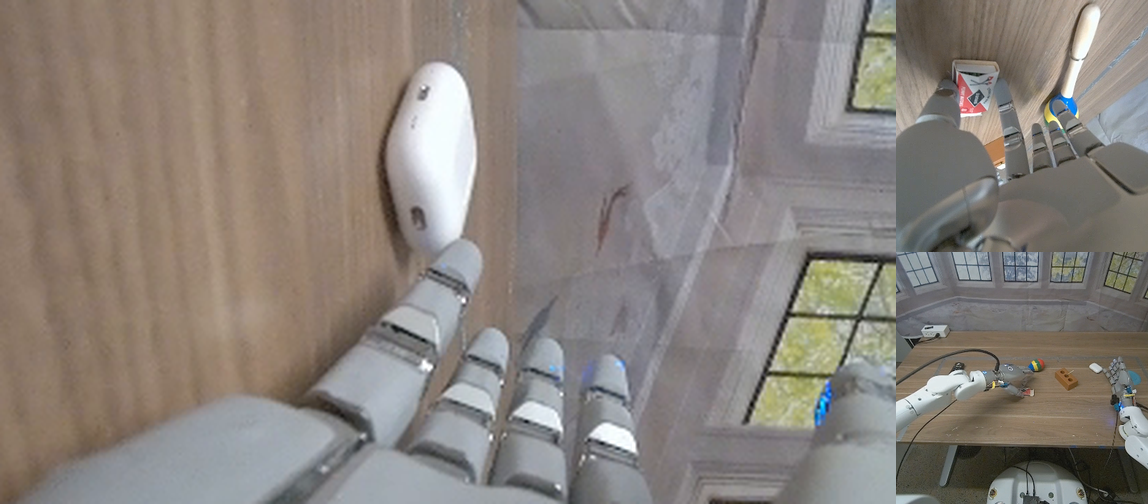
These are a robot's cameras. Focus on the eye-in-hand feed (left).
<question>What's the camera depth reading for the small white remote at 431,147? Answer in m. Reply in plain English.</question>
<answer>Measured from the camera, the small white remote at 431,147 is 0.200 m away.</answer>
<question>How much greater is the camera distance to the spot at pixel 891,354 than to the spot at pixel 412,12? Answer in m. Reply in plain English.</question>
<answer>Depth-wise, the spot at pixel 891,354 exceeds the spot at pixel 412,12 by 0.265 m.</answer>
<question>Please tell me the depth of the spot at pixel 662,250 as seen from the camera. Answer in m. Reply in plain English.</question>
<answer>Measured from the camera, the spot at pixel 662,250 is 0.529 m away.</answer>
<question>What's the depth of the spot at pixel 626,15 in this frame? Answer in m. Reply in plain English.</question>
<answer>The camera sees the spot at pixel 626,15 at a depth of 0.526 m.</answer>
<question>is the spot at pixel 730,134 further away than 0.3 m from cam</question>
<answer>Yep.</answer>
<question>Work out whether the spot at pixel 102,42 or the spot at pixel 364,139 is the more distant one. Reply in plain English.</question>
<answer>Given the spot at pixel 102,42 and the spot at pixel 364,139, the farther one from the lens is the spot at pixel 364,139.</answer>
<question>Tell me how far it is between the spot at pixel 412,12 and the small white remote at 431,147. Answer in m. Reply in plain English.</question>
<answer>distance from the spot at pixel 412,12 to the small white remote at 431,147 is roughly 0.061 m</answer>
